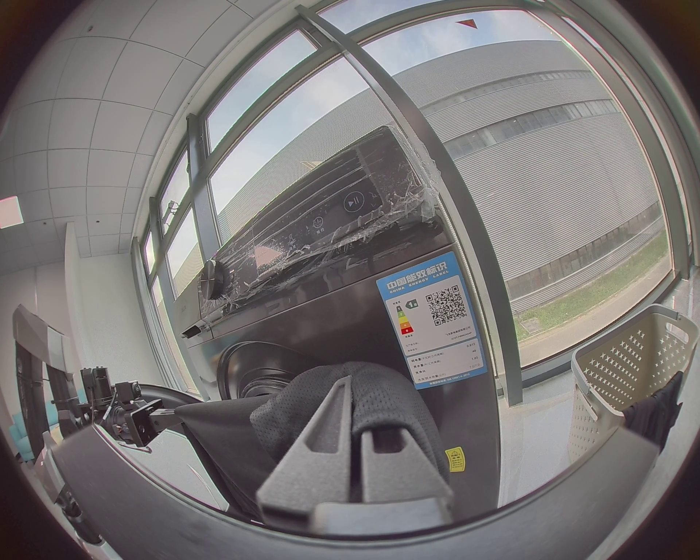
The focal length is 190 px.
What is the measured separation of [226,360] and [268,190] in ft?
3.565

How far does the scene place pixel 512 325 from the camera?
0.529 m

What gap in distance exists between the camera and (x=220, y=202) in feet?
4.205

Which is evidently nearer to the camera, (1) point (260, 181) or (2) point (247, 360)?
(2) point (247, 360)

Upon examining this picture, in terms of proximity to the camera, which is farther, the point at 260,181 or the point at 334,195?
the point at 260,181

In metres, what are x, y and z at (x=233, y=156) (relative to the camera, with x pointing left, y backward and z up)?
(0.919, -1.180, 0.971)

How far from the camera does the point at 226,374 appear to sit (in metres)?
0.304

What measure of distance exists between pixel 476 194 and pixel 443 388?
0.736 m

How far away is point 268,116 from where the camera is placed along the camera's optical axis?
1.010 meters

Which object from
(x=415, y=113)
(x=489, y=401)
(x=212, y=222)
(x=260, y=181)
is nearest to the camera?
(x=489, y=401)

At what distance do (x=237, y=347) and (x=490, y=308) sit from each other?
2.410 feet

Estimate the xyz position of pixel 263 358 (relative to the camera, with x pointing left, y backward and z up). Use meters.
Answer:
(0.125, -0.245, -0.114)

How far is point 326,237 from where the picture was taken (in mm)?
161

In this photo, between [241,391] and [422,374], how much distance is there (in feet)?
1.080

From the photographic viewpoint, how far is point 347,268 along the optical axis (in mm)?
165

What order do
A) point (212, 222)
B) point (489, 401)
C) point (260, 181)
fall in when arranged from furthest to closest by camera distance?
point (212, 222) > point (260, 181) > point (489, 401)

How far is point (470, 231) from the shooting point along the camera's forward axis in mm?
553

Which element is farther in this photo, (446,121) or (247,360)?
(446,121)

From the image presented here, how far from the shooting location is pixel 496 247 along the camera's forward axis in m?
0.610

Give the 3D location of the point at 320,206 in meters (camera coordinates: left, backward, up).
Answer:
(0.028, -0.167, 0.068)

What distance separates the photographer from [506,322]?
0.534 metres

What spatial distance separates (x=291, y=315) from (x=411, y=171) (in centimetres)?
18.0

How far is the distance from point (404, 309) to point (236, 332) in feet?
0.788
